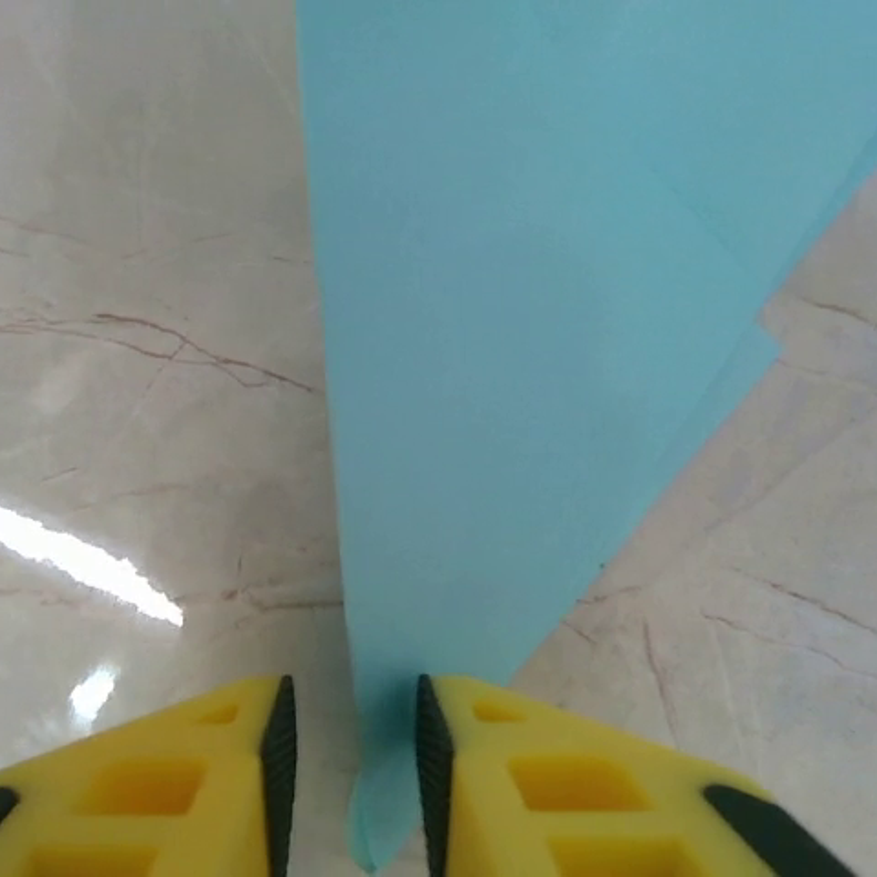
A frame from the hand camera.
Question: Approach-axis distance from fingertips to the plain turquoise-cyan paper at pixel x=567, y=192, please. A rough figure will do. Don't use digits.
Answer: thirty-three millimetres

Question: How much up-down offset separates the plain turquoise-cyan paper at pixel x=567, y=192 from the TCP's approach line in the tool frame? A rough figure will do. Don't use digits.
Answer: up: sixty millimetres

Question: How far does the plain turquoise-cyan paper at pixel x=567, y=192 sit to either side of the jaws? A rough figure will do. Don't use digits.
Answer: right: twenty-eight millimetres

